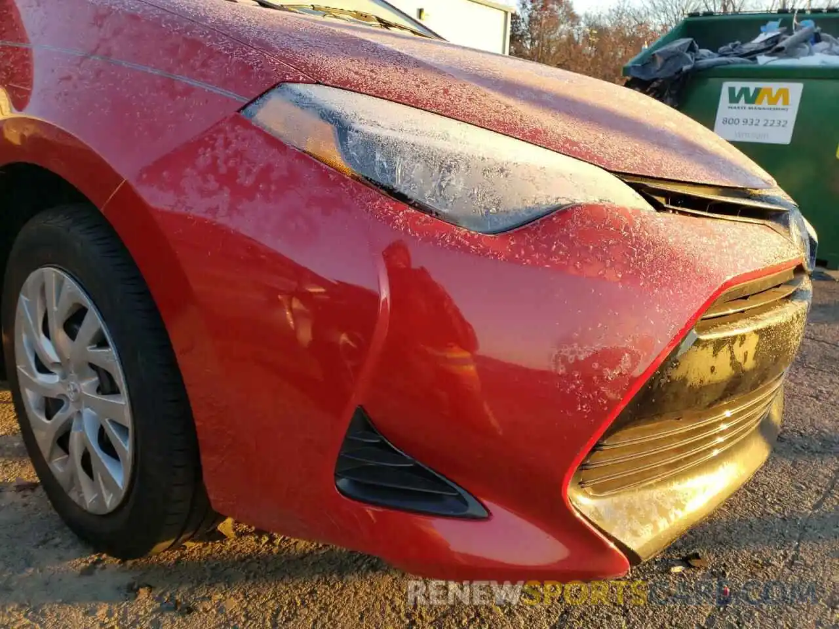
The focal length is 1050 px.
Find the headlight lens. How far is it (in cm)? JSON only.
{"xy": [434, 157], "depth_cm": 144.2}
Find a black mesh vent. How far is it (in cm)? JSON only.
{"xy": [395, 477], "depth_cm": 144.7}
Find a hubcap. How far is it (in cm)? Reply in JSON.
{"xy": [73, 389], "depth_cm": 170.3}
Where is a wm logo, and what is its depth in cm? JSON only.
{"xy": [758, 95], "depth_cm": 417.6}
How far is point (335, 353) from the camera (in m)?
1.385
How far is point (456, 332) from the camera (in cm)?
136.3
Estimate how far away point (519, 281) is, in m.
1.365
